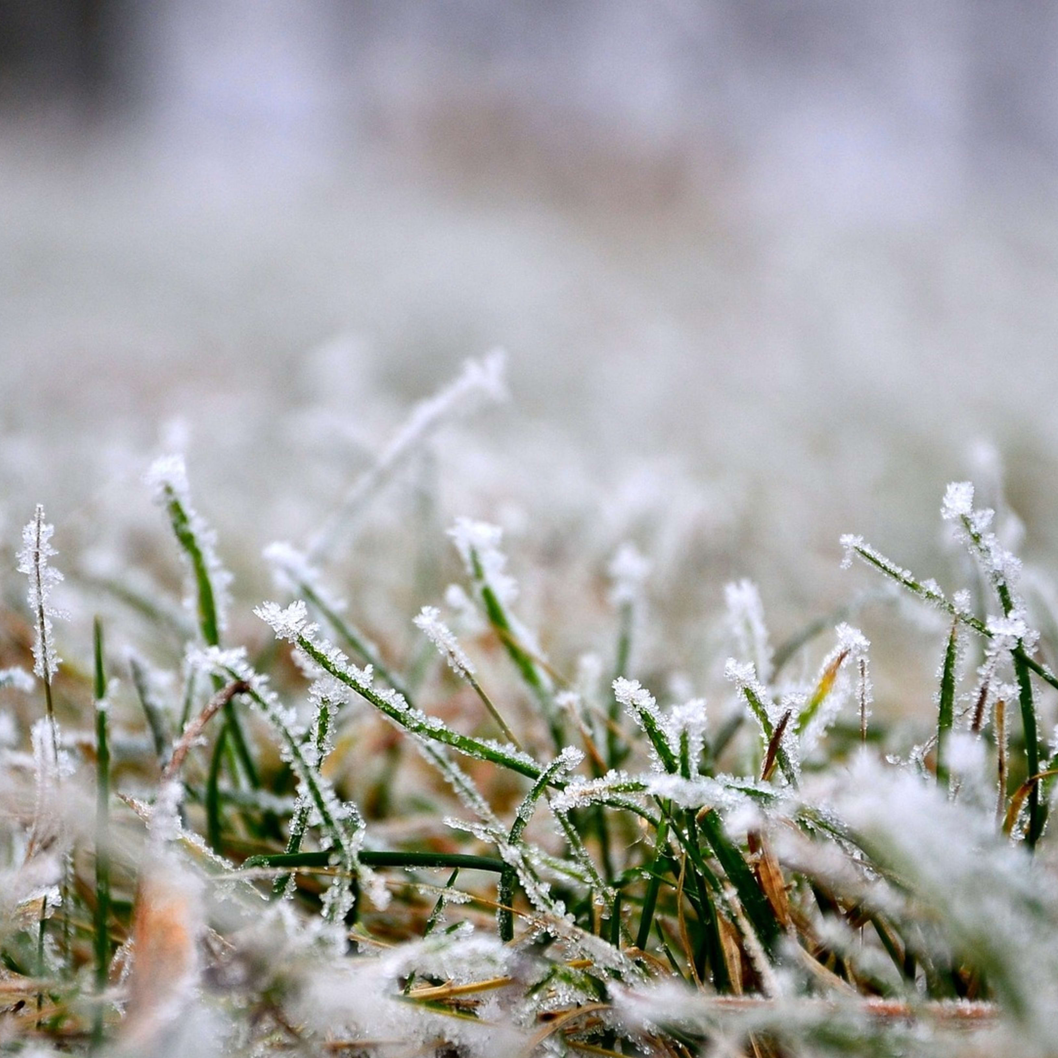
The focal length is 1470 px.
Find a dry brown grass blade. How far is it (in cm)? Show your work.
Location: (162, 949)
Edge pixels: (144, 1044), (172, 864)
Apparent size = √((172 − 144)² + (1044 − 864)²) = 182 px
Physical size ≈ 1.4 cm
Depth = focal length × physical size / apparent size = 1470 × 1.4 / 182 = 11.3 cm
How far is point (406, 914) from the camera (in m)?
0.14
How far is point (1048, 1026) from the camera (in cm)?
9.8
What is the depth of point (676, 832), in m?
0.13
